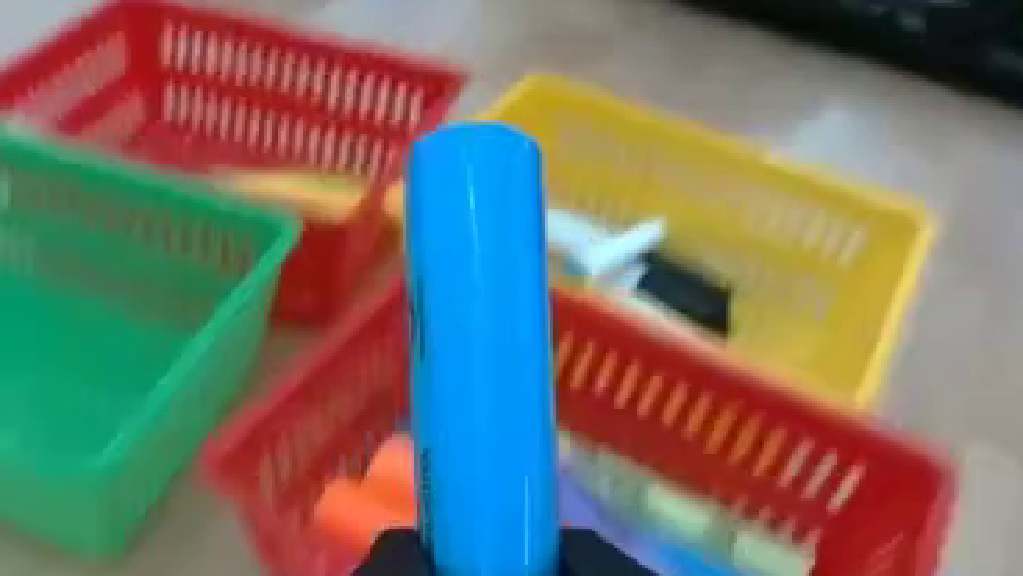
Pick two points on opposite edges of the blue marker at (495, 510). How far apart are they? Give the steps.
Real size ≈ 1.4 cm
Edges: (417, 514), (554, 508)
Apparent size = √((554 − 417)² + (514 − 508)²) = 137 px
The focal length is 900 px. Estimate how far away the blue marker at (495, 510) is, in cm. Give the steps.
Depth = focal length × real size / apparent size = 900 × 1.4 / 137 = 9.2 cm
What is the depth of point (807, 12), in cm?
50.1
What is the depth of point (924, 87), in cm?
48.5
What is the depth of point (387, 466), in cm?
24.0
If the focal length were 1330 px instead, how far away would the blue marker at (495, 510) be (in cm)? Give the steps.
Depth = focal length × real size / apparent size = 1330 × 1.4 / 137 = 13.6 cm
